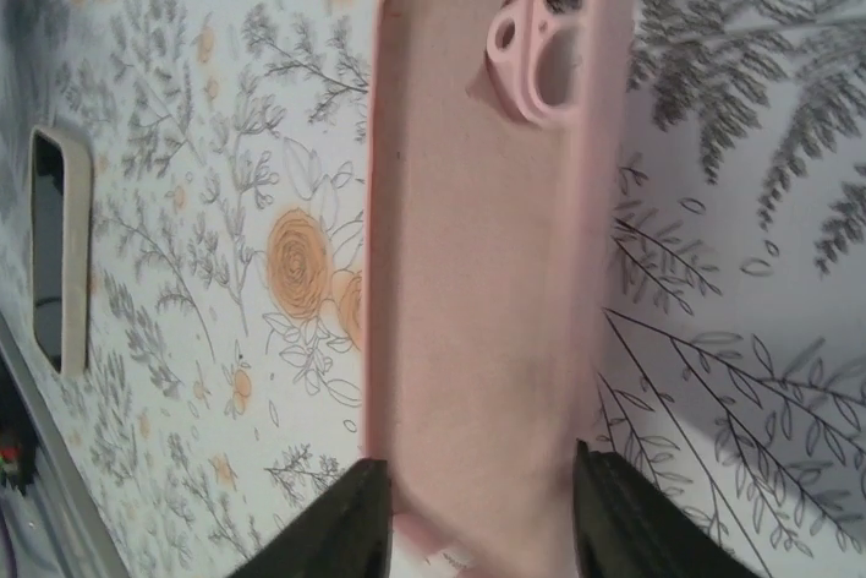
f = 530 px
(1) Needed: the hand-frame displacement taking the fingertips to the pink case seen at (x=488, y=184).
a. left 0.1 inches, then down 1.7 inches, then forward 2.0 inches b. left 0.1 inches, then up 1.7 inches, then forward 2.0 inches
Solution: b. left 0.1 inches, then up 1.7 inches, then forward 2.0 inches
